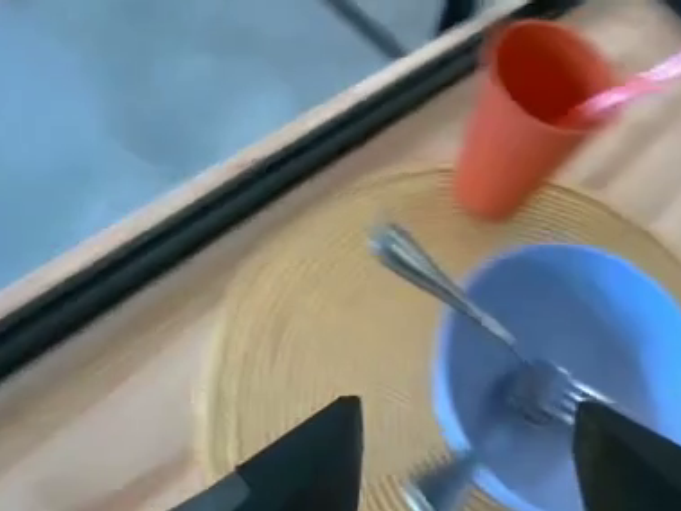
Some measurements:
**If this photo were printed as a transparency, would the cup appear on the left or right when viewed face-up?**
right

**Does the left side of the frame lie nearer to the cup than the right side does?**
no

